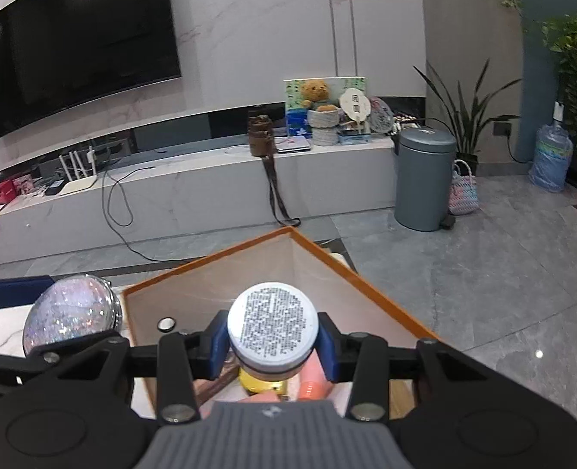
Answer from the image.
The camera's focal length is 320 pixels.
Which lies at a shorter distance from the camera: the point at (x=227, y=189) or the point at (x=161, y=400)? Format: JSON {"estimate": "point at (x=161, y=400)"}
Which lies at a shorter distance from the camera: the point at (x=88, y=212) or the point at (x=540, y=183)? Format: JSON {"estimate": "point at (x=88, y=212)"}
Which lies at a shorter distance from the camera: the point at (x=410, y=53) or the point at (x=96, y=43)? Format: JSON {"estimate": "point at (x=96, y=43)"}
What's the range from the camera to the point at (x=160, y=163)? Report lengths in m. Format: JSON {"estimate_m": 1.44}
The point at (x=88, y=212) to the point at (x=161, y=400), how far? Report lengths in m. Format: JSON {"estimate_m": 1.56}
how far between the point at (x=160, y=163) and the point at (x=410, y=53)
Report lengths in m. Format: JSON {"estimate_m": 1.35}
